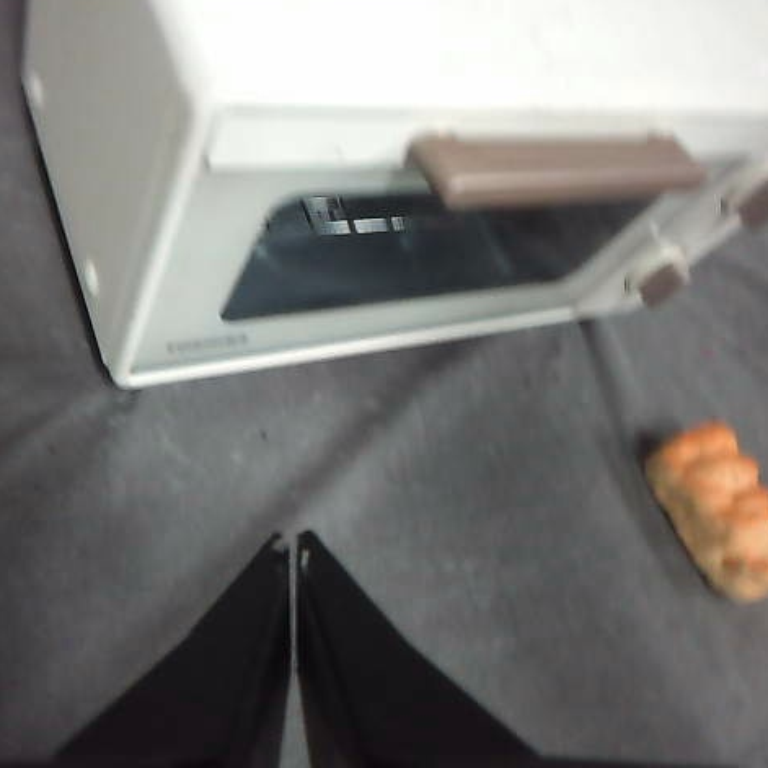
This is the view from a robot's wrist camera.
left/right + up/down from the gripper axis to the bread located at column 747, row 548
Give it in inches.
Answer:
right by 10.0 inches, down by 6.5 inches
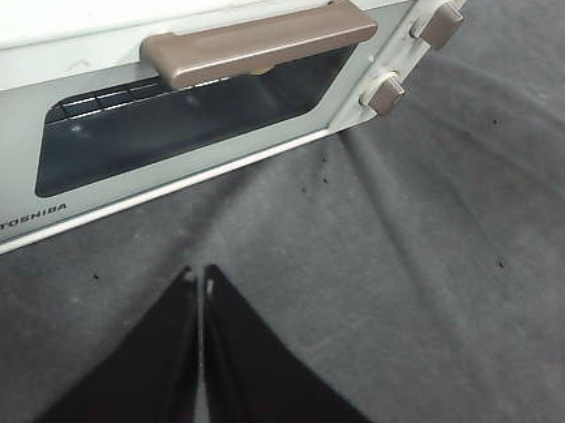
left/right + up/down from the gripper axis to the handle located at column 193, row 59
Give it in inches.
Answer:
left by 0.1 inches, up by 0.6 inches
